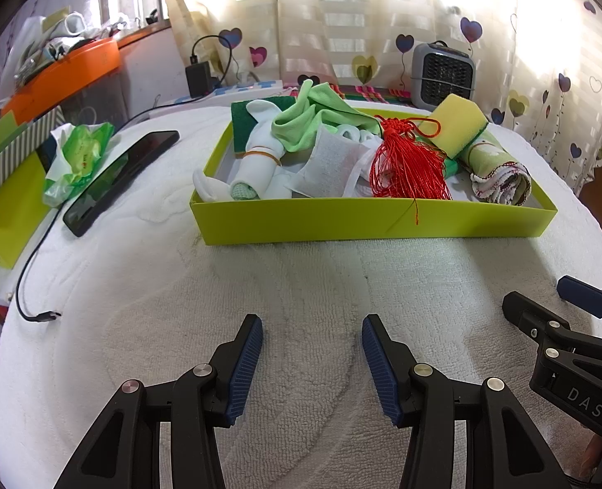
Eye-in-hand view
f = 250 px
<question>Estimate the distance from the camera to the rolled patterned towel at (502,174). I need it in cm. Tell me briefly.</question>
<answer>14.2 cm.</answer>
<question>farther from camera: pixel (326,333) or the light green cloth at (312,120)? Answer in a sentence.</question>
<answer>The light green cloth at (312,120) lies farther out.</answer>
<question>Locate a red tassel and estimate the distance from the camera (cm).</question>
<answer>(407,161), 15.4 cm</answer>
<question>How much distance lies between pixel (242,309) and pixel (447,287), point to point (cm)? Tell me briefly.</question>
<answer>Estimated: 11.9 cm.</answer>
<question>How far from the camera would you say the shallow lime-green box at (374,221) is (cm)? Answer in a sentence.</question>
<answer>It's 14.1 cm away.</answer>
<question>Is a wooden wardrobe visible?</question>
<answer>No.</answer>
